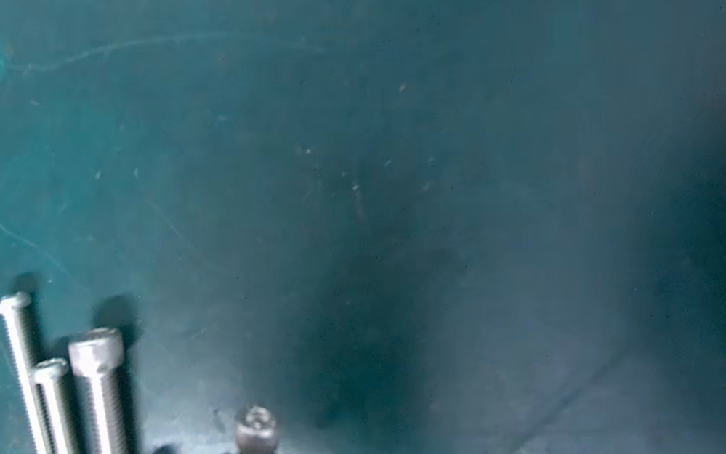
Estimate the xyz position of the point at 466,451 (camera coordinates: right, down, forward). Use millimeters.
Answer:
(22, 48, 125)

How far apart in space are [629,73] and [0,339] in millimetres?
166

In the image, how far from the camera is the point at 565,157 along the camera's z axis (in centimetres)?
12.4

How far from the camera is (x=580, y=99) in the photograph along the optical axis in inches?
4.89

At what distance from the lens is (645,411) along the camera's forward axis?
4.99 inches

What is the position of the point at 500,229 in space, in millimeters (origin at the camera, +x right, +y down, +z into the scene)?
(29, 0, 124)

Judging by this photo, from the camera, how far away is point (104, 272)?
11.7cm

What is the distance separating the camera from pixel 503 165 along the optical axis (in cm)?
12.3

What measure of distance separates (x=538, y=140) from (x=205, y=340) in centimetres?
9.0

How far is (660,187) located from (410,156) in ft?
0.170

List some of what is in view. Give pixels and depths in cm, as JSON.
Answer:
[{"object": "socket-head screw", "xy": [256, 426], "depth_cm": 11.7}]

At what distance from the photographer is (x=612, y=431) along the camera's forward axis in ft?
0.415

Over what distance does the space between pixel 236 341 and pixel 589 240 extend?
0.273ft

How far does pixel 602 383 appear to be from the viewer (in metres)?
0.126

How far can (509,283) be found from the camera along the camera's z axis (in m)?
0.124
